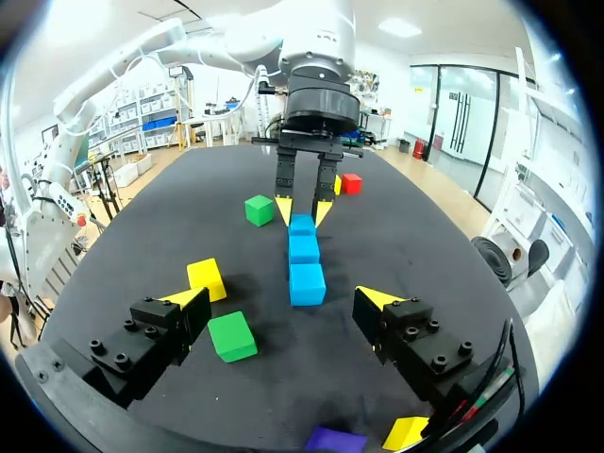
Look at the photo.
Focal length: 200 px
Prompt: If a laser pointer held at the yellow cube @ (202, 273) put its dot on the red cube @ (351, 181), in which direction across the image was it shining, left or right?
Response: right

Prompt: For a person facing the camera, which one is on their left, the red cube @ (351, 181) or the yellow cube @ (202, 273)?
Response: the red cube

